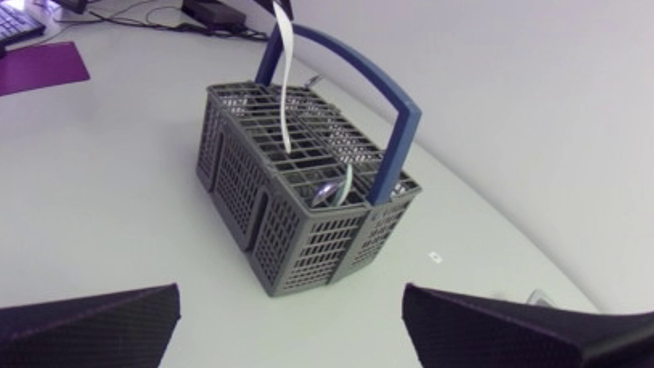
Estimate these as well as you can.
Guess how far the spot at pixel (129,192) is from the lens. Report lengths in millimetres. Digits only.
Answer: 381
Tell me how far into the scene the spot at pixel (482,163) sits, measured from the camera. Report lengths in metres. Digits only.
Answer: 0.682
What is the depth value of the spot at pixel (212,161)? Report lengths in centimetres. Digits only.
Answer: 38.6
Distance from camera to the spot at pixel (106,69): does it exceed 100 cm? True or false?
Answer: False.
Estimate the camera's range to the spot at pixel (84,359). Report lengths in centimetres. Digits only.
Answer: 5.5
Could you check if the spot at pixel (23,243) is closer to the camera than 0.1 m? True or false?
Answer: False.
